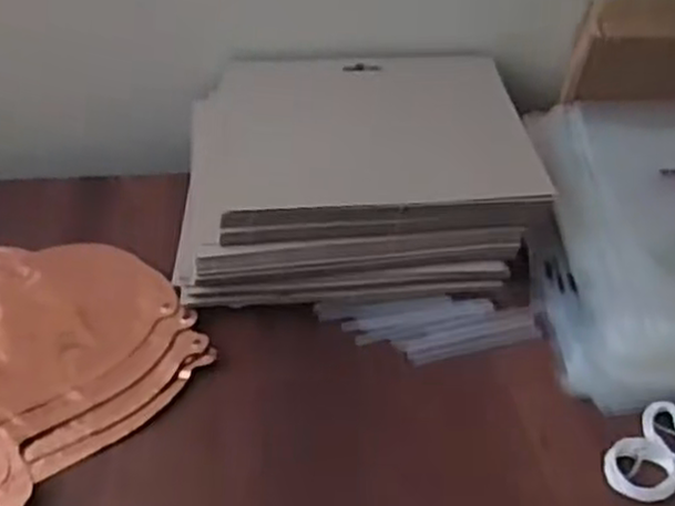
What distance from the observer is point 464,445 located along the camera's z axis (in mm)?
422

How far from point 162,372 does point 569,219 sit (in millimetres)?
261

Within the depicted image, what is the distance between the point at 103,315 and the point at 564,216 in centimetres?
28.7

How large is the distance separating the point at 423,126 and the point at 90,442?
0.280m

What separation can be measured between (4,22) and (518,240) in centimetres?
40.1

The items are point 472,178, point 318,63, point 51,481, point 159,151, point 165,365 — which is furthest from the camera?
point 159,151

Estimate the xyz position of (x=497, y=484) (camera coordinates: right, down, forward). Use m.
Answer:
(0.081, 0.117, 0.406)

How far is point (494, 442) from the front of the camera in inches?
16.73

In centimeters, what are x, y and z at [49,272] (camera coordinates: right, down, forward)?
(-18.1, 1.3, 50.9)

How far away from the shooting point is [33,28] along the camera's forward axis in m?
0.609

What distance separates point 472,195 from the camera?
0.493 meters

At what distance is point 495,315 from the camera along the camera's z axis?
1.567 feet

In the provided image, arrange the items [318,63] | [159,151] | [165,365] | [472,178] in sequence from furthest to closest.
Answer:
1. [159,151]
2. [318,63]
3. [472,178]
4. [165,365]

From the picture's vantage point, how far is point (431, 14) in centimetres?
73.0

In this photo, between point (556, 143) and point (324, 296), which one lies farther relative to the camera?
point (556, 143)

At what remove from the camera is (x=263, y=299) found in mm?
478

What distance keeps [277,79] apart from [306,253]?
156 millimetres

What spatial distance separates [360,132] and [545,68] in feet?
0.555

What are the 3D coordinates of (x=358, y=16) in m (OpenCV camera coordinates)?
(0.019, -0.218, 0.740)

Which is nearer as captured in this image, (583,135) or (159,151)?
(583,135)

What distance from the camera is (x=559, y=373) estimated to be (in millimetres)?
454

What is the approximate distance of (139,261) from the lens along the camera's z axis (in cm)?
50.9
